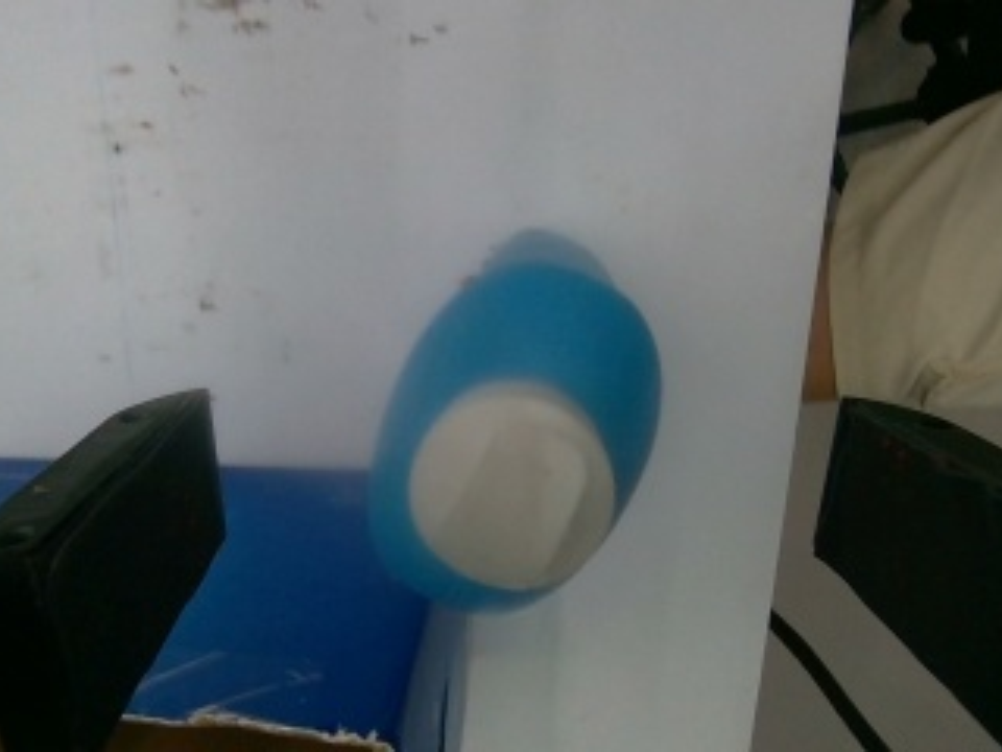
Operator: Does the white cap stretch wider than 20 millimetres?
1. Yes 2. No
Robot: 1. Yes
